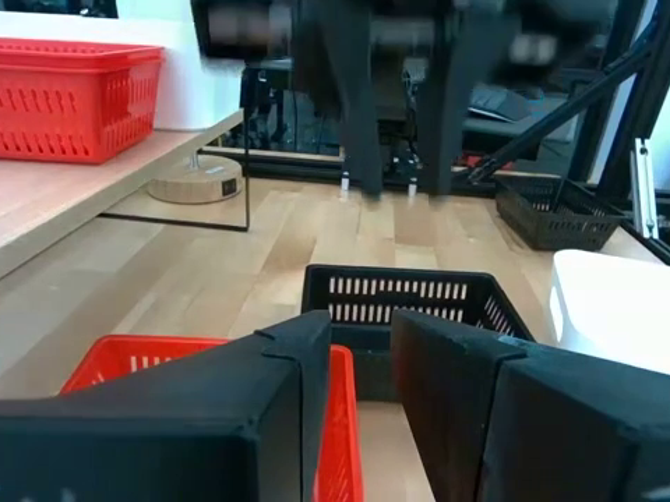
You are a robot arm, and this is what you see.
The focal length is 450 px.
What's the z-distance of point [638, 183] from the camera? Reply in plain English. Point [638, 183] sits about 708mm away.
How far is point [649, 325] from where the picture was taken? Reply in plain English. About 299mm.
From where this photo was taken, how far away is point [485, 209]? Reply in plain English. Looks like 773mm.
